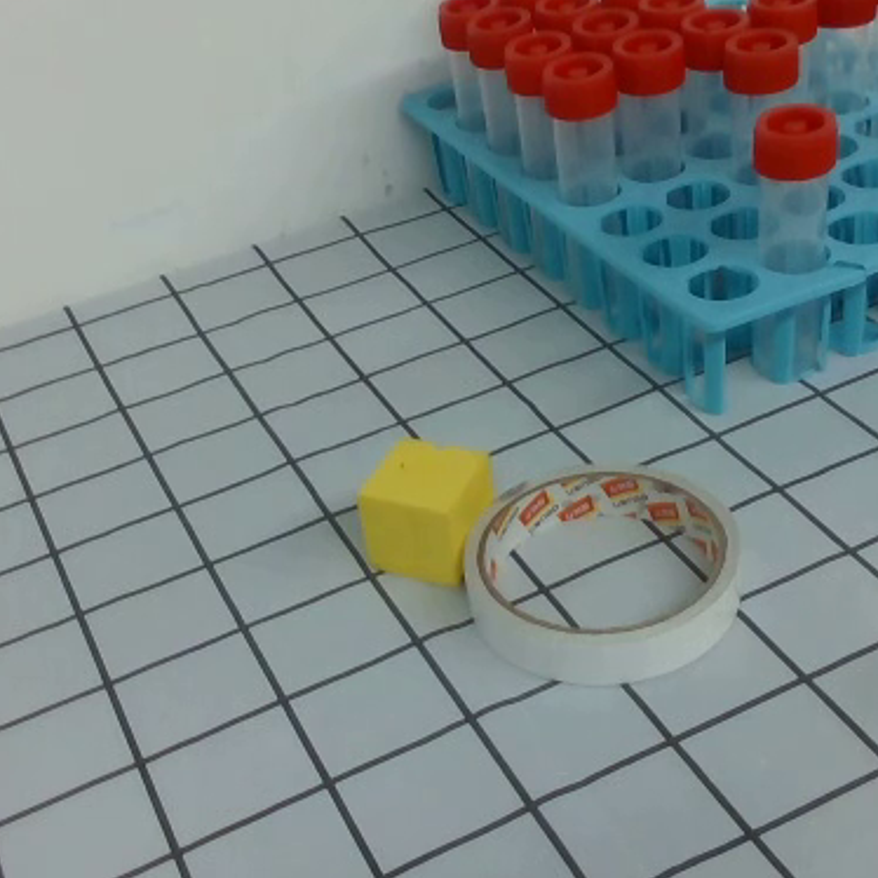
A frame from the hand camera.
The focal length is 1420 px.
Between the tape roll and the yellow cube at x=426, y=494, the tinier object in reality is the yellow cube.
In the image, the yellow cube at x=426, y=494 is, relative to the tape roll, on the left.
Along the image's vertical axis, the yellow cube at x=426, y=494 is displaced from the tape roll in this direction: up.
